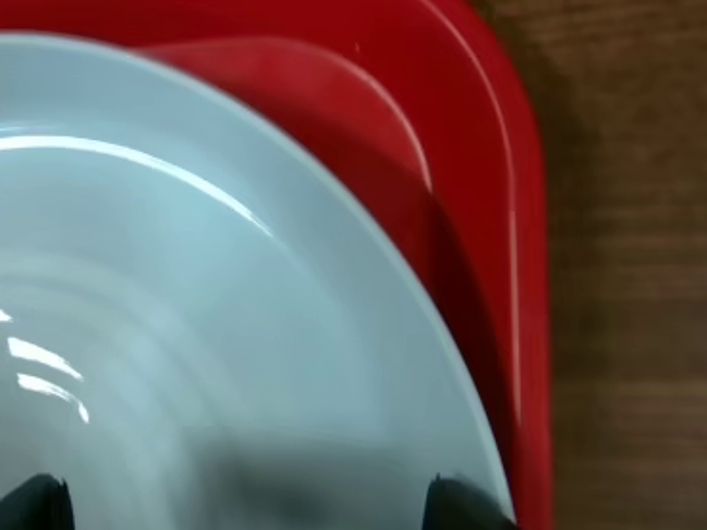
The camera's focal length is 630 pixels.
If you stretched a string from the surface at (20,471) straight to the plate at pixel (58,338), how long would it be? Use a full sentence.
The segment joining the surface at (20,471) and the plate at pixel (58,338) has a length of 2.8cm.
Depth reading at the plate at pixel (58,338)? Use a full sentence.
Looking through the camera, the plate at pixel (58,338) is about 11.3cm away.
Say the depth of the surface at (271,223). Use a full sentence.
The camera is separated from the surface at (271,223) by 10.9cm.
